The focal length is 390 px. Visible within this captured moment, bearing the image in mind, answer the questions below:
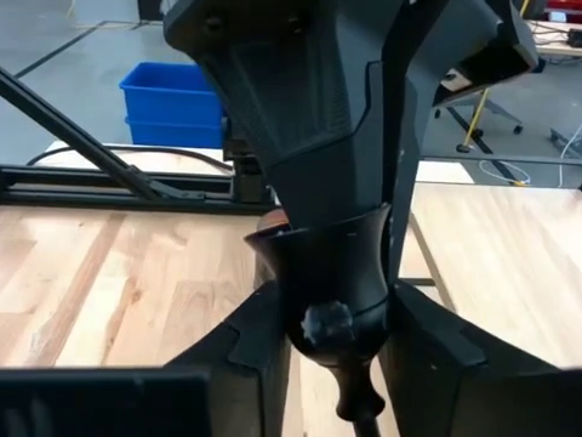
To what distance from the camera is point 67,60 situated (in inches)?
131.18

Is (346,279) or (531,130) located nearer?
(346,279)

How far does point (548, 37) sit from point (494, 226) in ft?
7.728

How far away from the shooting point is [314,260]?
0.082 m

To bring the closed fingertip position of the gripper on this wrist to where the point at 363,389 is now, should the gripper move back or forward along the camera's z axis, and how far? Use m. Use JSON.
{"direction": "back", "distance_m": 0.020}

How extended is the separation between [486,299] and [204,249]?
0.344 metres

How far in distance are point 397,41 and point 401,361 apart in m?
0.074

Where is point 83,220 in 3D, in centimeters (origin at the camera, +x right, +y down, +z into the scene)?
(-28.8, 0.3, 53.7)

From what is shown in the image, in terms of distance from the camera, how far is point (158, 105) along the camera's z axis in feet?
6.952

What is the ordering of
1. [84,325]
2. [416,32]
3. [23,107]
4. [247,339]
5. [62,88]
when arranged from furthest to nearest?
[62,88]
[23,107]
[84,325]
[416,32]
[247,339]

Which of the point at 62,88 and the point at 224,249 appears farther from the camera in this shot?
the point at 62,88

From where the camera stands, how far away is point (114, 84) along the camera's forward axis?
2977 millimetres

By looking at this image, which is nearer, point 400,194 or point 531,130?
point 400,194

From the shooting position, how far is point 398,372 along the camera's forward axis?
0.080 m

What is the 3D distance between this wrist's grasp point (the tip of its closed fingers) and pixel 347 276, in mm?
28

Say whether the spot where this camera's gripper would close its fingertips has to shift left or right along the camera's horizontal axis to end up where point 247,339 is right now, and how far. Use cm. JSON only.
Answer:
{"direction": "left", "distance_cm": 1.8}

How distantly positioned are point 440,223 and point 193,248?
31.1 cm

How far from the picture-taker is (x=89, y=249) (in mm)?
494

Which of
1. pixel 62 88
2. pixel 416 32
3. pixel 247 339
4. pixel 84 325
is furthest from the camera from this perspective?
pixel 62 88

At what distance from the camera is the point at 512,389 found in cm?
4.4

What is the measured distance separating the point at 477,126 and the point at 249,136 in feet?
10.592

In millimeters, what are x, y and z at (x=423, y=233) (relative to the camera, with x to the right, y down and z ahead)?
(113, 13, 333)

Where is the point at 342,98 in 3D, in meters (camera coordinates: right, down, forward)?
(0.011, -0.025, 0.080)

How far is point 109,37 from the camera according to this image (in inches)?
154.78

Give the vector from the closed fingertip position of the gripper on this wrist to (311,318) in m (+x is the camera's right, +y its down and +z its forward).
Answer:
(-0.006, 0.002, -0.026)

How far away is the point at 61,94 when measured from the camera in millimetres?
2765
